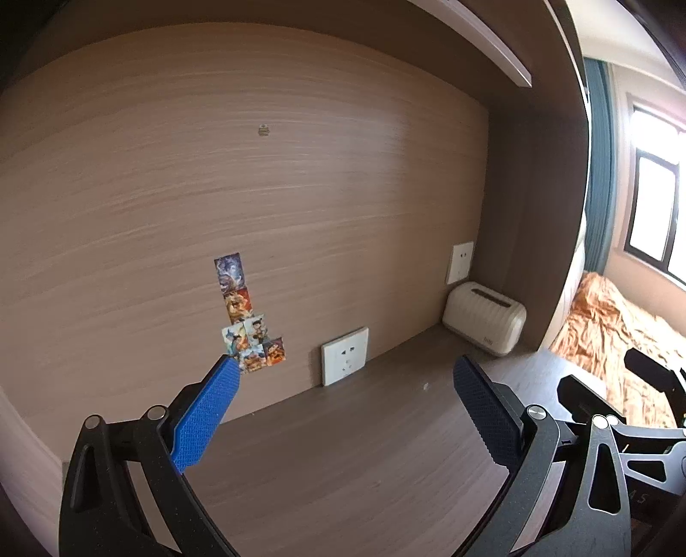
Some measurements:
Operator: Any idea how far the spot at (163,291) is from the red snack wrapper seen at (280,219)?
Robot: I can't see the red snack wrapper here.
